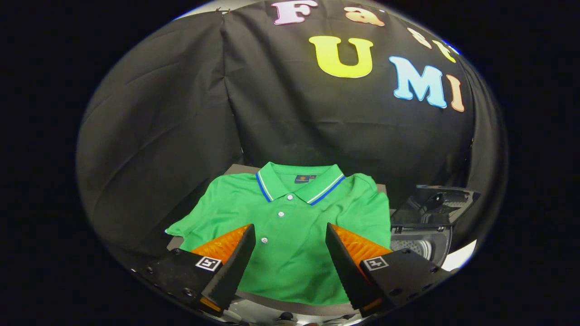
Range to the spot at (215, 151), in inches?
Looking through the camera, the spot at (215, 151) is about 27.6 in away.

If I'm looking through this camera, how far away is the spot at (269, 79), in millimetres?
The camera is separated from the spot at (269, 79) by 623 mm.

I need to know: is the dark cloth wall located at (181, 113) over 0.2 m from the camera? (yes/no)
yes

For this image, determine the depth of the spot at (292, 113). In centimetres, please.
Relative to the camera, the spot at (292, 113) sits at a depth of 75.5 cm.

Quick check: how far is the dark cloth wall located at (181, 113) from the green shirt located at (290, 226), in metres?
The vector from the dark cloth wall located at (181, 113) to the green shirt located at (290, 226) has a length of 0.691 m.

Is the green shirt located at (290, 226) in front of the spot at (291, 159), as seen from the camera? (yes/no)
yes

